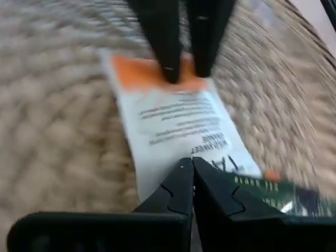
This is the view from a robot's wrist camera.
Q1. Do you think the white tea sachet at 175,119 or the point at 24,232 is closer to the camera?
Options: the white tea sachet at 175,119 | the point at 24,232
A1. the point at 24,232

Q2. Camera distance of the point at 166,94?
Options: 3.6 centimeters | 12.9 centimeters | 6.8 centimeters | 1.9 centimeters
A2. 12.9 centimeters

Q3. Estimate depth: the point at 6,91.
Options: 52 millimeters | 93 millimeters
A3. 93 millimeters

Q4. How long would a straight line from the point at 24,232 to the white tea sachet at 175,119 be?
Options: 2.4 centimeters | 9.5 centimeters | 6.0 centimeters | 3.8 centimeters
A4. 9.5 centimeters

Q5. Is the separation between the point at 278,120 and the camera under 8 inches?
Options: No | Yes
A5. Yes

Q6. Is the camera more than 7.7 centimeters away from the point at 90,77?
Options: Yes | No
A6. Yes

